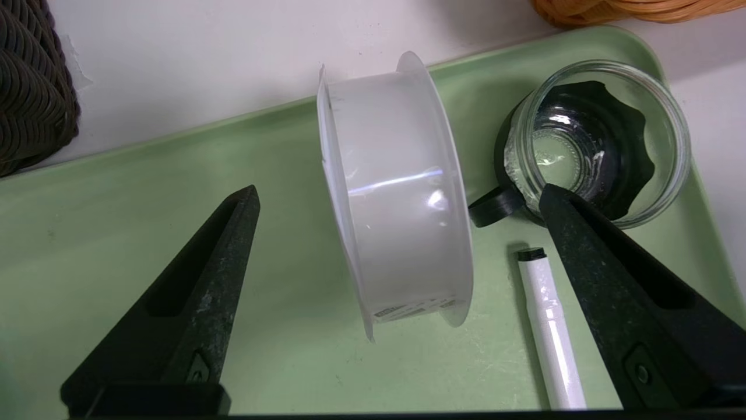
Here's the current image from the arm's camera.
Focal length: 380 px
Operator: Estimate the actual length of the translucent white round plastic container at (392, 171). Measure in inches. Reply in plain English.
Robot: The longest visible dimension of the translucent white round plastic container at (392, 171) is 3 in.
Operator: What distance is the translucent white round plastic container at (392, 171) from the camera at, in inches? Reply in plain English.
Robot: The translucent white round plastic container at (392, 171) lies at roughly 4 in from the camera.
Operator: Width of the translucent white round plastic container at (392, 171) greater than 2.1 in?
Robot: nope
